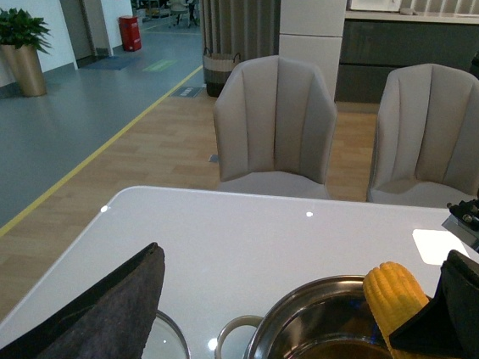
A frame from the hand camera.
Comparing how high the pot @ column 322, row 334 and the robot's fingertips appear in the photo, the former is lower.
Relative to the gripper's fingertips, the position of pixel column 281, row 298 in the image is lower.
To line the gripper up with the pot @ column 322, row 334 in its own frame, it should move 51 millimeters right and 273 millimeters down.
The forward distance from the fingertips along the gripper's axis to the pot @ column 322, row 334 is 174 millimeters.
